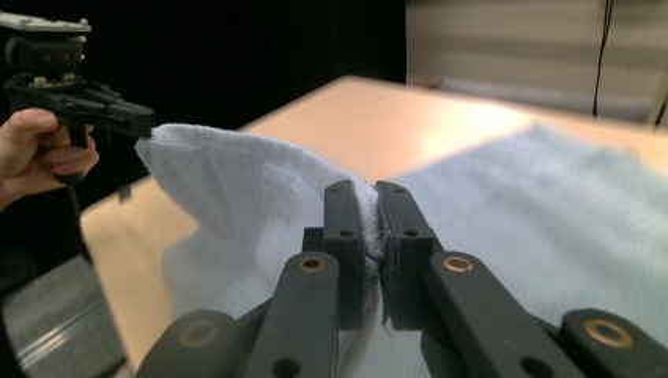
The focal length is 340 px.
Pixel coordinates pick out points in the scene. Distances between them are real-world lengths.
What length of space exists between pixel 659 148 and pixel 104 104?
616 millimetres

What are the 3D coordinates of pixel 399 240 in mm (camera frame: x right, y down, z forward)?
(15, 12, 77)

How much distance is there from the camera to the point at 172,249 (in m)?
0.436

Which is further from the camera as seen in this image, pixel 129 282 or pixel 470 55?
pixel 470 55

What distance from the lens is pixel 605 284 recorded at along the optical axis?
28.6cm

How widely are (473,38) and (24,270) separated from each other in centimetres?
165.5

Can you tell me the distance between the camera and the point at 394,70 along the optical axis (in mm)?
1492

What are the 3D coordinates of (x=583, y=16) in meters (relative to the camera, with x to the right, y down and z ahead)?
(0.889, -0.612, 1.207)

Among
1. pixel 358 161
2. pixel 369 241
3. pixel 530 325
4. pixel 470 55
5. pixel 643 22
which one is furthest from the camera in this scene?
pixel 470 55

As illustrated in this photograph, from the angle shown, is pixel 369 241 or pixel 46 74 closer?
pixel 369 241

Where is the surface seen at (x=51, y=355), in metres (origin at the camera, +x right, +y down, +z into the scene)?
(-0.995, 0.588, 1.200)

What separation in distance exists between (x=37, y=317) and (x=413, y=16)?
2.060 metres

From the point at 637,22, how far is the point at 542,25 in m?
0.277

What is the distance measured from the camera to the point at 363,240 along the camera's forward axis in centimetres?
8.3

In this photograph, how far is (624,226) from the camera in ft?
1.074

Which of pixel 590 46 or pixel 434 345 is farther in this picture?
pixel 590 46

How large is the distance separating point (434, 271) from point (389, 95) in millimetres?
654

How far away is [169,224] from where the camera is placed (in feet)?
1.582

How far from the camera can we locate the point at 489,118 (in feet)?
1.757

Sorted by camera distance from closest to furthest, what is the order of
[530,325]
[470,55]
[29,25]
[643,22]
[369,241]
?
[530,325] < [369,241] < [29,25] < [643,22] < [470,55]

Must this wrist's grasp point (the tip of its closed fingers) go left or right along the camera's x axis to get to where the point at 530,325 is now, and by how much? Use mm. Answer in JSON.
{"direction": "right", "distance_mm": 21}

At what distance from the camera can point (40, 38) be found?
33.1cm

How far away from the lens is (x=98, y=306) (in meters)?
1.349

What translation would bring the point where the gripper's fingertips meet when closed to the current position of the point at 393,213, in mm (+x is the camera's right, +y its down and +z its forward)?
(7, 0, -23)

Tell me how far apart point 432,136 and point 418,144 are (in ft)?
0.094

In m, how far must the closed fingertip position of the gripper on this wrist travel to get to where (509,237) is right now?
0.291

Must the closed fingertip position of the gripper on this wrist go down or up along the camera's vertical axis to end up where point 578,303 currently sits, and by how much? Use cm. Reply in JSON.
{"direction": "down", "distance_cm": 8.7}
